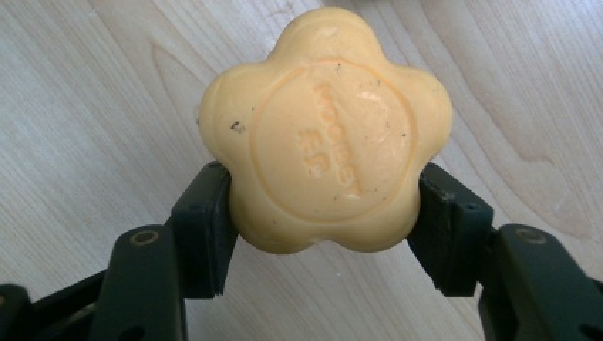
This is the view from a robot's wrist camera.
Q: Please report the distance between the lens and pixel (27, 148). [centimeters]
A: 13.2 cm.
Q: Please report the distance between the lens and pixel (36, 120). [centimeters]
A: 13.1 cm.
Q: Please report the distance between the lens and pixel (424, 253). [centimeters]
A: 8.2 cm.
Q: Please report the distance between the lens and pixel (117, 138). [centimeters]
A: 13.5 cm.
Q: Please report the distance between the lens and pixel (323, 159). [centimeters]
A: 6.5 cm.
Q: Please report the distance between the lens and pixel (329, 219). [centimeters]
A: 6.9 cm.
